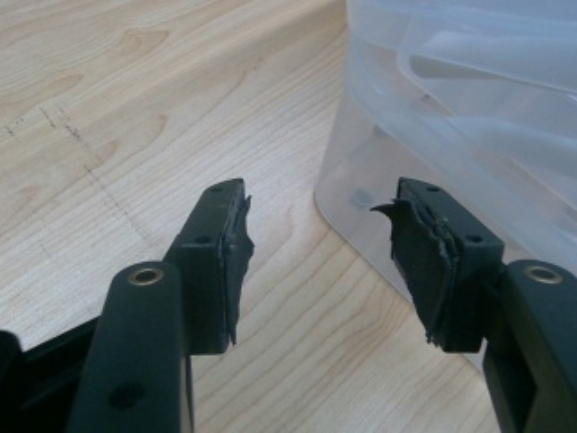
point column 233, row 26 camera depth: 28.3 cm
depth order point column 356, row 239 vs point column 300, row 83 - farther: point column 300, row 83
point column 256, row 183 camera distance: 22.5 cm
